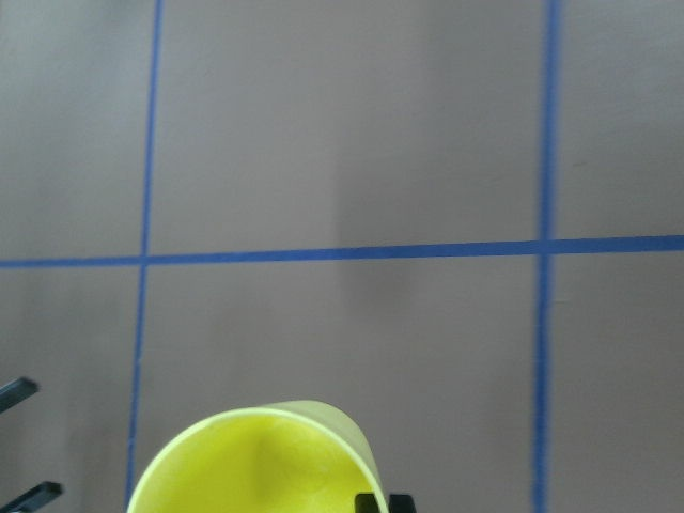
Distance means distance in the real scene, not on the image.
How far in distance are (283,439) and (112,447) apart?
38.2cm

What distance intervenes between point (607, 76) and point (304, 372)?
13.03 inches

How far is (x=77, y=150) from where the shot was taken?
1.902 feet

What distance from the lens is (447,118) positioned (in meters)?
0.399

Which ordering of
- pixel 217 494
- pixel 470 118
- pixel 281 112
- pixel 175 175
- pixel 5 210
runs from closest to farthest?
1. pixel 217 494
2. pixel 470 118
3. pixel 281 112
4. pixel 175 175
5. pixel 5 210

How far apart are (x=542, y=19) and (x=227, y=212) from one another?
0.317 meters

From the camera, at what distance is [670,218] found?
1.081ft

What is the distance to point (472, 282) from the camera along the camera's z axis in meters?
0.379

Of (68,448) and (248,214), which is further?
(68,448)

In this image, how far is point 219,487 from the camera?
0.636ft

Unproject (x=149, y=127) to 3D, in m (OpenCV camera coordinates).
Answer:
(-0.210, -0.138, 0.535)

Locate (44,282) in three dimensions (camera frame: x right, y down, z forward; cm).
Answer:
(-35.1, 3.3, 58.0)

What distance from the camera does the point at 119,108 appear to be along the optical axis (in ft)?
1.827

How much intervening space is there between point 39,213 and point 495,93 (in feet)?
1.764

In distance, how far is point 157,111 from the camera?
53.2cm

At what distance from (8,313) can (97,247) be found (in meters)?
0.167

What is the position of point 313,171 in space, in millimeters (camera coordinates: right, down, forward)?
(-26, -75, 446)

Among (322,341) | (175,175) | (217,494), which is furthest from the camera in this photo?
(175,175)

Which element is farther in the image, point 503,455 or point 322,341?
point 322,341

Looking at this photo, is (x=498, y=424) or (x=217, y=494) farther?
(x=498, y=424)

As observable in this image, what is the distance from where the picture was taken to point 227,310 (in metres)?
0.470

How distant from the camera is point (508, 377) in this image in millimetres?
362

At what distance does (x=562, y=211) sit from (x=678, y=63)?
124 mm
